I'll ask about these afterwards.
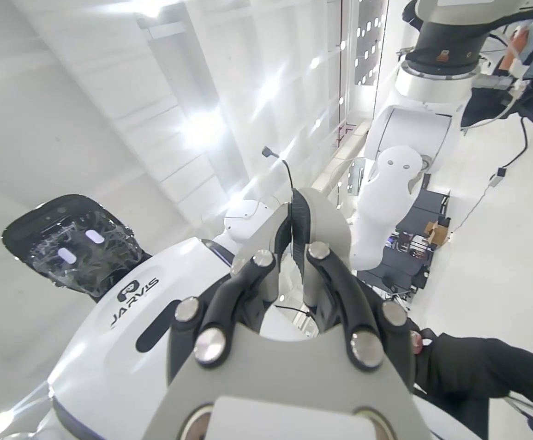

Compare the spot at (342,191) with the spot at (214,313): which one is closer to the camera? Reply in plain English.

In this photo, of the spot at (342,191) and the spot at (214,313), the one closer to the camera is the spot at (214,313).

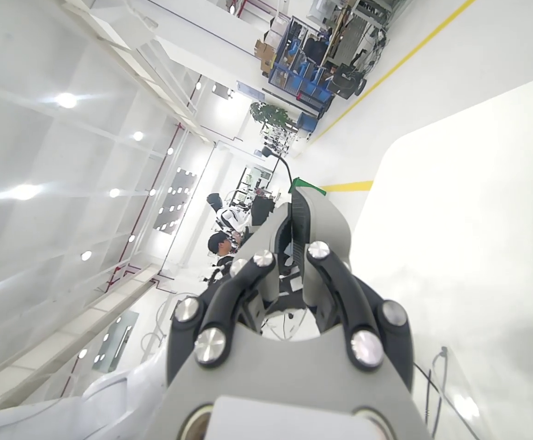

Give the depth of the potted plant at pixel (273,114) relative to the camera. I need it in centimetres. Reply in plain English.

The distance from the camera to the potted plant at pixel (273,114) comes out to 510.0 centimetres.

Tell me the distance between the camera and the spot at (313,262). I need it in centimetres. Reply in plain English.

The distance from the camera to the spot at (313,262) comes out to 8.3 centimetres.

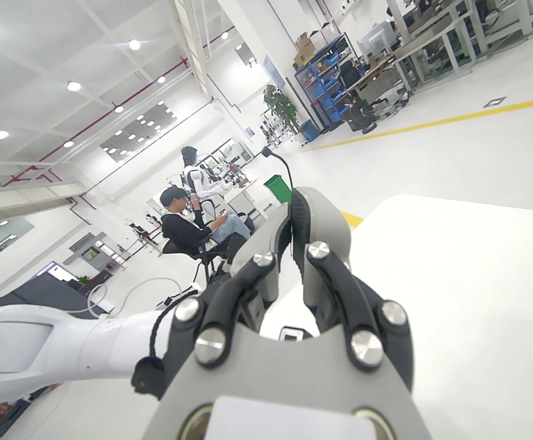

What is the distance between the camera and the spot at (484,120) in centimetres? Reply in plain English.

The spot at (484,120) is at a depth of 146.6 centimetres.

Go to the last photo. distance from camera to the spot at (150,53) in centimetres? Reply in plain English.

The distance from the camera to the spot at (150,53) is 523.4 centimetres.

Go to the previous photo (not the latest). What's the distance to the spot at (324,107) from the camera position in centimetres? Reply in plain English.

The spot at (324,107) has a depth from the camera of 434.9 centimetres.

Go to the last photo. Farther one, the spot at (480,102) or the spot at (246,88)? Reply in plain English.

Comparing the spot at (480,102) with the spot at (246,88), the object at greater depth is the spot at (246,88).

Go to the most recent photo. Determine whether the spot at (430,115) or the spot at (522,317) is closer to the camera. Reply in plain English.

From the camera's viewpoint, the closer of the spot at (430,115) and the spot at (522,317) is the spot at (522,317).

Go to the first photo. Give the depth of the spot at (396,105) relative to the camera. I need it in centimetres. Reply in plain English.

The depth of the spot at (396,105) is 24.1 centimetres.

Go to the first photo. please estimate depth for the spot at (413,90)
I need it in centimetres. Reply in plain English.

The distance between the lens and the spot at (413,90) is 21.6 centimetres.

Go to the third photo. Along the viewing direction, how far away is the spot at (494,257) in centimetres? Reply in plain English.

The spot at (494,257) appears at a camera distance of 28.1 centimetres.

